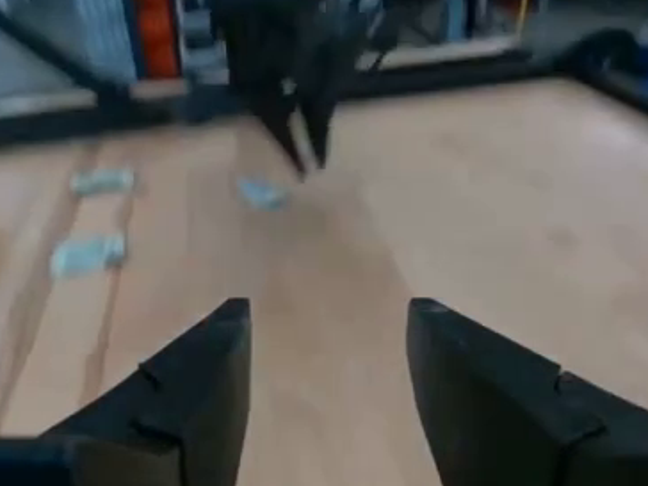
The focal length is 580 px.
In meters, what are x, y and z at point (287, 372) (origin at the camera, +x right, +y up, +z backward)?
(-0.020, -0.069, -0.309)

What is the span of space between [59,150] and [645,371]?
1.793 ft

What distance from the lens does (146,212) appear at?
1.516 ft

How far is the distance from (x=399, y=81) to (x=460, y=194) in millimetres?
239

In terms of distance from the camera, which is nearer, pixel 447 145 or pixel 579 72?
pixel 447 145

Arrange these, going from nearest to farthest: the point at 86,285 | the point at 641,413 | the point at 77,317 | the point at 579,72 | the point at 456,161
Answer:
the point at 641,413
the point at 77,317
the point at 86,285
the point at 456,161
the point at 579,72

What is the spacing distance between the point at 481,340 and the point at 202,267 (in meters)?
0.32

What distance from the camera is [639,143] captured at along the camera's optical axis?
0.53m

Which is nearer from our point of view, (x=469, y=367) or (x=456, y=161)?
(x=469, y=367)

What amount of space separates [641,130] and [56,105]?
606 mm

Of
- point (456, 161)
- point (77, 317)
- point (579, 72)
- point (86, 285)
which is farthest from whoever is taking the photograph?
point (579, 72)

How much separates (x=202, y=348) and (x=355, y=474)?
200 mm

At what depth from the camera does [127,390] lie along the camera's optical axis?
0.07m

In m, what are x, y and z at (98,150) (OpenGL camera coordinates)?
(-0.233, 0.096, -0.576)

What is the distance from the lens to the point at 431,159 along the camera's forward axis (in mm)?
522

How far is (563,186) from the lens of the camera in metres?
0.47

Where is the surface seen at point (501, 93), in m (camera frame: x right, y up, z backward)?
(0.195, 0.167, -0.656)

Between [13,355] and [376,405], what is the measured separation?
211mm

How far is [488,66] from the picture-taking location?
67.7 centimetres

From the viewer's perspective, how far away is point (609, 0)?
4.01 m

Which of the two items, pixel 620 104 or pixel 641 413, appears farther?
pixel 620 104

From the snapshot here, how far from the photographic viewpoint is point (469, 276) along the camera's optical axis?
1.232ft

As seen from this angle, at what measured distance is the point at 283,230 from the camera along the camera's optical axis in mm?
432
